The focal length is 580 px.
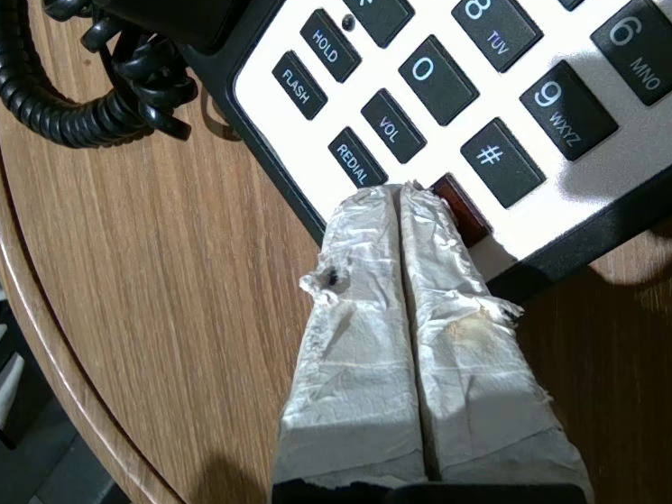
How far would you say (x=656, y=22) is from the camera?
0.289ft

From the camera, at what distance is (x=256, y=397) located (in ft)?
0.704

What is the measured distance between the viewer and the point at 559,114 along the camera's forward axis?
0.333ft

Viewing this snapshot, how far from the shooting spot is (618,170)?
0.327 ft

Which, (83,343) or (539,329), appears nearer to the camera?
(539,329)

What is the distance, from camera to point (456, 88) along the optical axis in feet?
0.364

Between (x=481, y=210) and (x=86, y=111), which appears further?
(x=86, y=111)

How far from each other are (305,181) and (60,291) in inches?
6.85

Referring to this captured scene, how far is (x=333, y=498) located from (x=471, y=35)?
83 mm

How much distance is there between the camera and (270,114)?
143 mm

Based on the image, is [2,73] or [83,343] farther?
[83,343]

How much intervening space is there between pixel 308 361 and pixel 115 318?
189 millimetres

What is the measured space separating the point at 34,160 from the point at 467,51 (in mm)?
212

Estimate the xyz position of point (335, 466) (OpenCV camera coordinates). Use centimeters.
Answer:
(0.0, 2.6, 7.0)

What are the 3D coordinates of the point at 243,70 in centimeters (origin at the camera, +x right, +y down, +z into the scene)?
(-2.3, -4.5, 14.3)

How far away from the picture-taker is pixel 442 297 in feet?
0.307

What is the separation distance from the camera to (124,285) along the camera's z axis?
0.794 feet
